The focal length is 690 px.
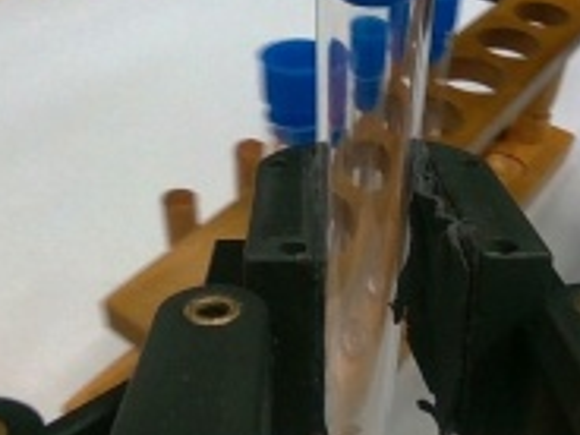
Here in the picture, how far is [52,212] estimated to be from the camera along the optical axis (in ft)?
0.949

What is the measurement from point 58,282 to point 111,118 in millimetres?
109

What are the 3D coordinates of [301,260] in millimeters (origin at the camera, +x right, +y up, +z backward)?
(1, -5, -78)

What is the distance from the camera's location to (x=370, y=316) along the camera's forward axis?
9.2cm

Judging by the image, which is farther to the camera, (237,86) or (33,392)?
(237,86)

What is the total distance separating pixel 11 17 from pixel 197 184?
7.90 inches

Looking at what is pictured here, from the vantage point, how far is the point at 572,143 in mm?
319

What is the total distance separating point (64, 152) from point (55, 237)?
5.8 cm

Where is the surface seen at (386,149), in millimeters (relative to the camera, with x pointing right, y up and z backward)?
(11, 8, -77)

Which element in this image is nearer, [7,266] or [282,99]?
[282,99]

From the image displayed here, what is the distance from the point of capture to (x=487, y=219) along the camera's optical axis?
0.263 ft

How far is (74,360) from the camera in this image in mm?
235

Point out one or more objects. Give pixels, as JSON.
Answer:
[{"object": "clear test tube", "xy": [360, 193]}]

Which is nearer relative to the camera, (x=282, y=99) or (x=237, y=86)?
(x=282, y=99)

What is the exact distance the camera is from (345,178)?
0.265ft

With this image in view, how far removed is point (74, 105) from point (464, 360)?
0.308 m

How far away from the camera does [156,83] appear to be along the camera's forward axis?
1.199ft

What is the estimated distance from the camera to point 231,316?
72mm
